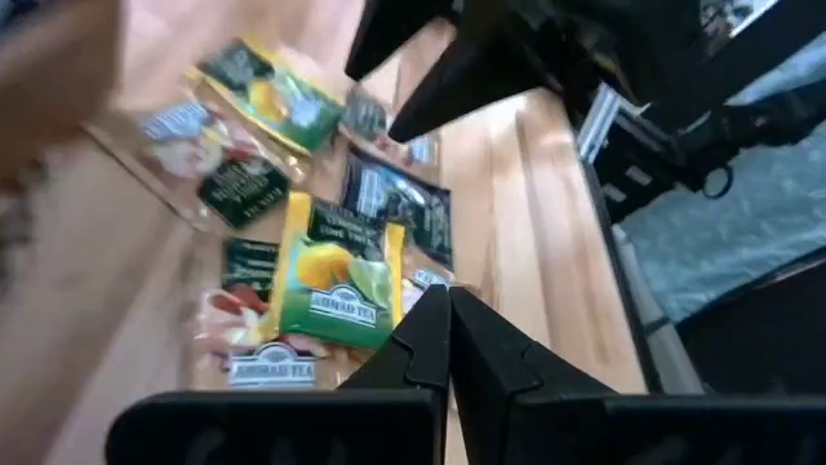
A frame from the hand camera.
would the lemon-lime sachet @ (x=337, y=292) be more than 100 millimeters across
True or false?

false

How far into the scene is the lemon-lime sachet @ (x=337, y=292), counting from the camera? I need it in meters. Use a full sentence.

The distance from the camera to the lemon-lime sachet @ (x=337, y=292) is 0.191 meters.

